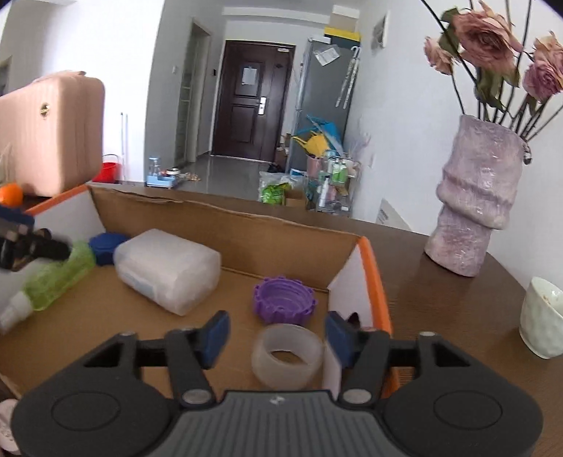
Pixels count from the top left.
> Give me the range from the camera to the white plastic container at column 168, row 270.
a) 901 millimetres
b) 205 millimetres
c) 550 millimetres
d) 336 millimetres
b
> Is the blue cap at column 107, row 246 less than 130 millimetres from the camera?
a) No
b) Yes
a
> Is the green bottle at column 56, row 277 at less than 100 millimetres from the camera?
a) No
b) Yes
a
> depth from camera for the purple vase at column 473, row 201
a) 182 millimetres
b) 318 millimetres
b
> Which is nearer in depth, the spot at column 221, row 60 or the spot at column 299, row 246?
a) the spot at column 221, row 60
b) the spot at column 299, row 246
b
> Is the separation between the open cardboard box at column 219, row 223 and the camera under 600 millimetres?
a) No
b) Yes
b
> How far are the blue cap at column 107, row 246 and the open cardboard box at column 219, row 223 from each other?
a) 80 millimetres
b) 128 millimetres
b
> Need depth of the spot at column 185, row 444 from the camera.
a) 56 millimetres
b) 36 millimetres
b
